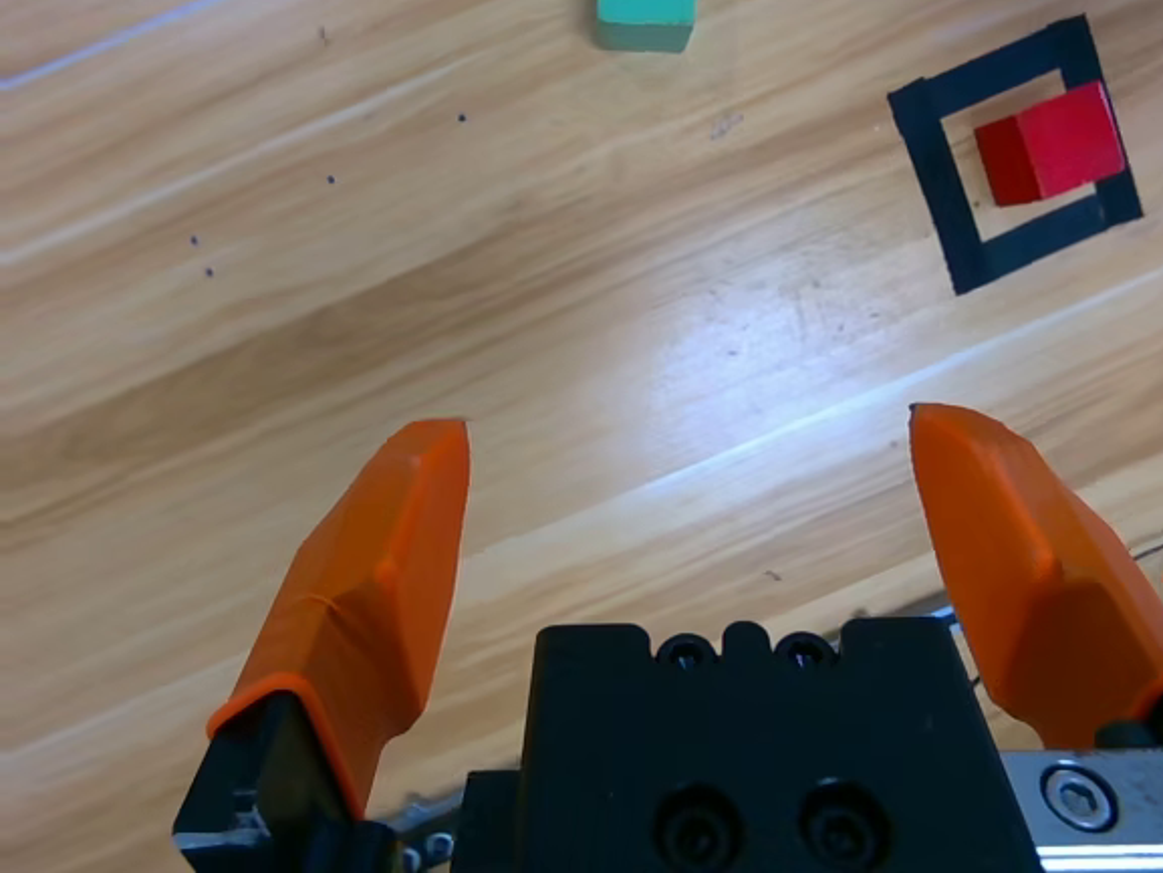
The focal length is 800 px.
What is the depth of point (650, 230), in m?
0.38
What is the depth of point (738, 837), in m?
0.06
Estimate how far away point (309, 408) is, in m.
0.38
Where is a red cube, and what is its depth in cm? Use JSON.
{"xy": [1059, 146], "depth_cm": 34.0}
